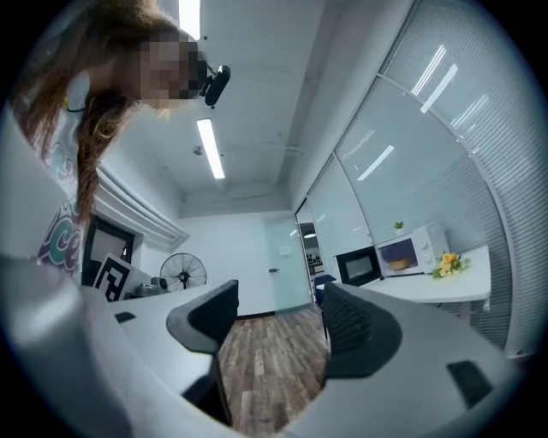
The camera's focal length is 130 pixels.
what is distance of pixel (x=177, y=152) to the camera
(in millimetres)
Approximately 2036mm.
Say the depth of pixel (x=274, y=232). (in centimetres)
Approximately 311.6cm.
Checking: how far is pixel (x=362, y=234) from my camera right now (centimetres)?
Approximately 124.1cm.
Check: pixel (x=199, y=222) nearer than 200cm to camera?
No.
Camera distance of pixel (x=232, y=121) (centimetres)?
Approximately 184.9cm.
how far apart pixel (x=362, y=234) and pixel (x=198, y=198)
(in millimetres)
Approximately 3769mm.
